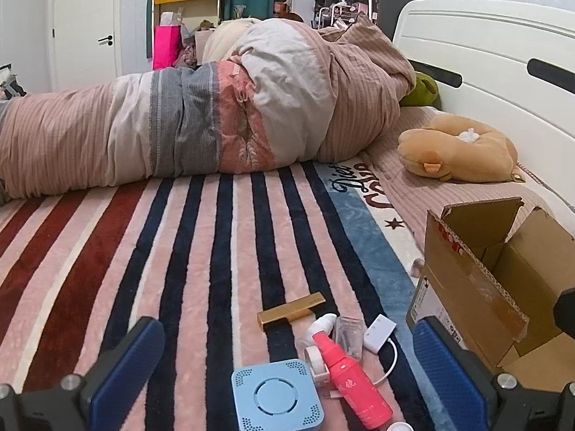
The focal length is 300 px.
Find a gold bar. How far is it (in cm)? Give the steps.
Position in the image: (290, 311)
Edges: (258, 323), (325, 299)
Size in pixels = √((325 - 258)² + (323 - 299)²) = 71 px
Real size ≈ 8.9 cm
Distance = focal length · real size / size in pixels = 300 · 8.9 / 71 = 37.6 cm
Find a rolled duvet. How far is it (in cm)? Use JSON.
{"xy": [175, 123], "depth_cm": 54.9}
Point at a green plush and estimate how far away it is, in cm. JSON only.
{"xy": [423, 91], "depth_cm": 79.6}
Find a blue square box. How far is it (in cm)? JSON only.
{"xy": [277, 405], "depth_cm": 24.2}
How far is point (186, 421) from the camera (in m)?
0.238
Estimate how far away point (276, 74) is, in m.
0.540
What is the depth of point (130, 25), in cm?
207.8
